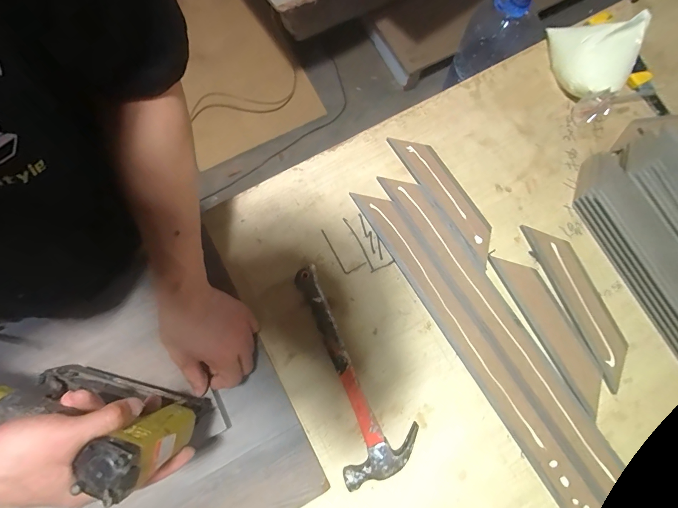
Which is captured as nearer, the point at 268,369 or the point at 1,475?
the point at 1,475

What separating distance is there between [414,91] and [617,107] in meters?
0.930

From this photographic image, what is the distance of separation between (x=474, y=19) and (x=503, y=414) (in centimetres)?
114.7

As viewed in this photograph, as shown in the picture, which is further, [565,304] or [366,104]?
[366,104]

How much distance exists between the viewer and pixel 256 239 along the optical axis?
46.9 cm

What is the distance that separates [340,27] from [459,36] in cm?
54.3

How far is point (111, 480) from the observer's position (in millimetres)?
247

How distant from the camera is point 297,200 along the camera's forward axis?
481 mm

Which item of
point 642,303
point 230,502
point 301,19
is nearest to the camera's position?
point 230,502

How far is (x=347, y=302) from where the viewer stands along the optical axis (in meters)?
0.453

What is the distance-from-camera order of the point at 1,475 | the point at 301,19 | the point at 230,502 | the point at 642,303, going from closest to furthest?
the point at 1,475 → the point at 230,502 → the point at 642,303 → the point at 301,19

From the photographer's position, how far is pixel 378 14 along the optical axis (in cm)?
133.5

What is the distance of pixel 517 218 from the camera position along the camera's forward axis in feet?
1.559

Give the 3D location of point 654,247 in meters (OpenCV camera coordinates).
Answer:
(0.400, -0.008, 0.428)

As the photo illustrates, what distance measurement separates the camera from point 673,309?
42.8 cm

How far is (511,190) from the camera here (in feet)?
1.573

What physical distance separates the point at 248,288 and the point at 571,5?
2.005 m

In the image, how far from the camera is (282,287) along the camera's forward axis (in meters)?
0.454

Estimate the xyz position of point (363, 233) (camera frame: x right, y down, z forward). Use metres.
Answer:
(0.034, -0.029, 0.469)

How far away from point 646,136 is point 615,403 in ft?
1.171

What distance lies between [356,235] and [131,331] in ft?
1.041

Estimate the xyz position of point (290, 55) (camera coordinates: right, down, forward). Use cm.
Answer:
(-21.0, -85.9, 145.4)

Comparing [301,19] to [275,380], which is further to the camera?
[301,19]
